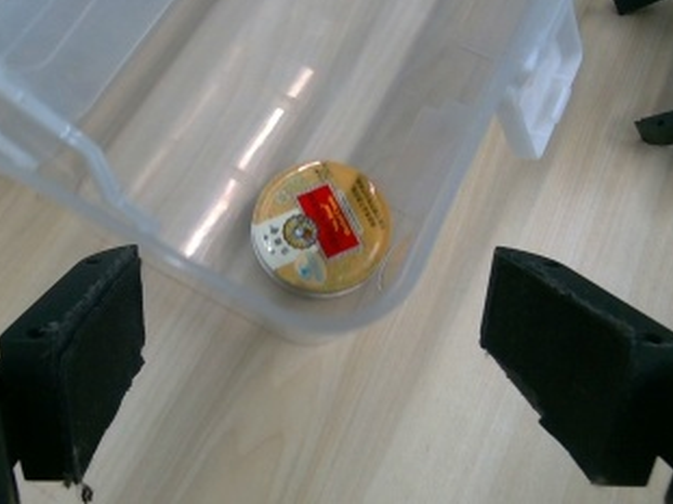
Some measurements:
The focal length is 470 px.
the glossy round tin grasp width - 69 mm
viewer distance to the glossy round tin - 236 mm
